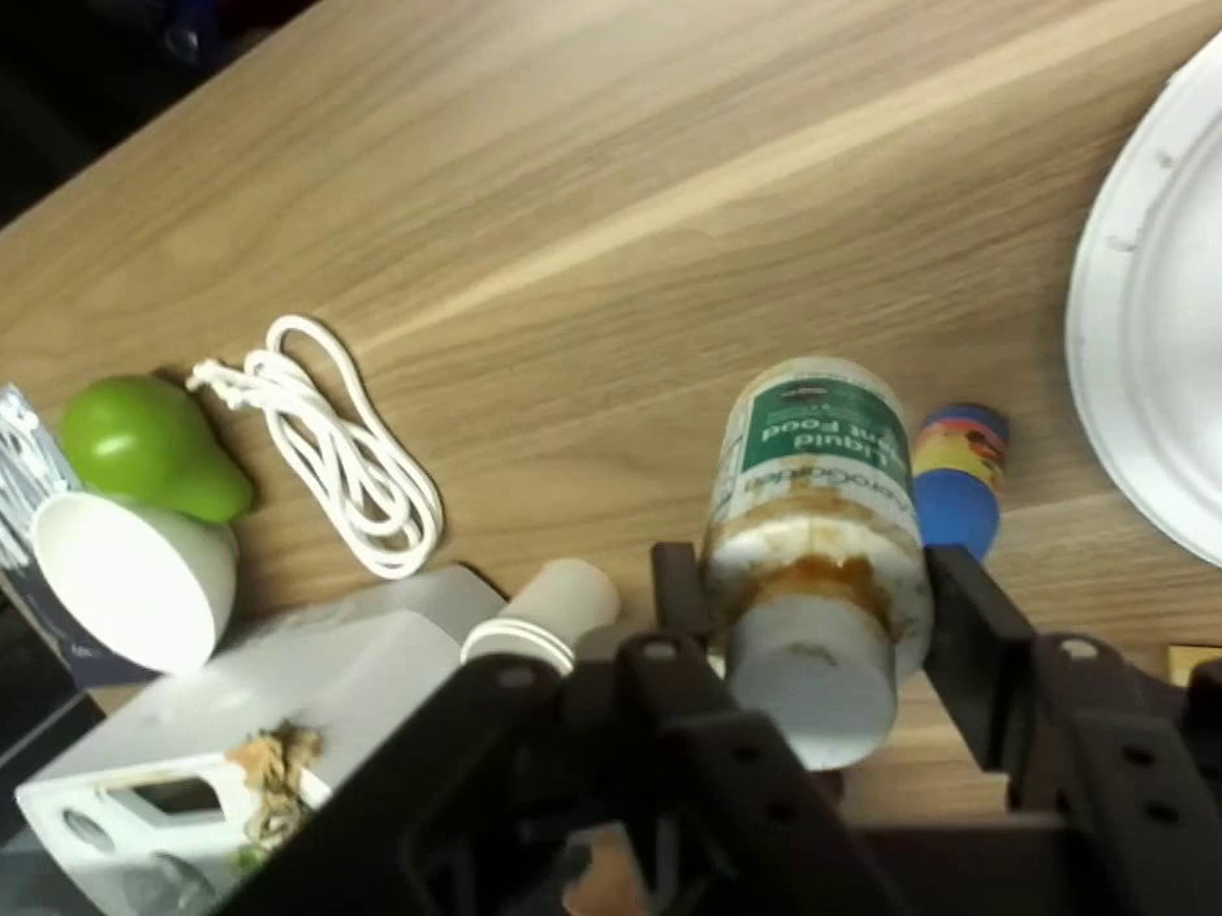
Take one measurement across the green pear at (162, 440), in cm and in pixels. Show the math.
Real span ≈ 6.6 cm
Opposite edges: (145, 508), (178, 382)
Span in pixels = √((178 − 145)² + (508 − 382)²) = 130 px
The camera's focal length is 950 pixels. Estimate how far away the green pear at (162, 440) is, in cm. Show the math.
Depth = focal length × real span / span in pixels = 950 × 6.6 / 130 = 48.2 cm
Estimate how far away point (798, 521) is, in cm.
15.7
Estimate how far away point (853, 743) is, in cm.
15.0
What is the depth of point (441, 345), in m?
0.43
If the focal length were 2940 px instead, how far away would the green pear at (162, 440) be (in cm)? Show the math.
Depth = focal length × real span / span in pixels = 2940 × 6.6 / 130 = 149.3 cm
